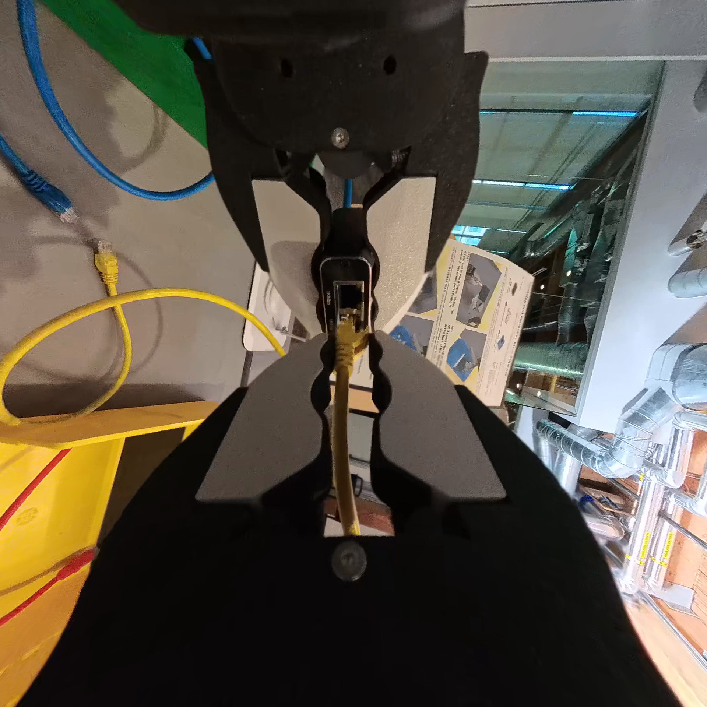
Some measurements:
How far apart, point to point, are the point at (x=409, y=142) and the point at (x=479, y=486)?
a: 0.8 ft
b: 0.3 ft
b

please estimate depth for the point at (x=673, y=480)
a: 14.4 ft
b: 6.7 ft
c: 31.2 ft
b

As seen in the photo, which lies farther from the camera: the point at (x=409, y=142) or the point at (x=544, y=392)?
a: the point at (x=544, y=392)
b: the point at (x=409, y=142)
a

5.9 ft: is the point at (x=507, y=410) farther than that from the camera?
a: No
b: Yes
b

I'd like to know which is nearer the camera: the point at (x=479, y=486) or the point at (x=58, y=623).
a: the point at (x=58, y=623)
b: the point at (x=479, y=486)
b

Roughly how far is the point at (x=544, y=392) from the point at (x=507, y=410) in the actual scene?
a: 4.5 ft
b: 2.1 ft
b

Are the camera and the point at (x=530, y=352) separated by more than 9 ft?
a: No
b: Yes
b

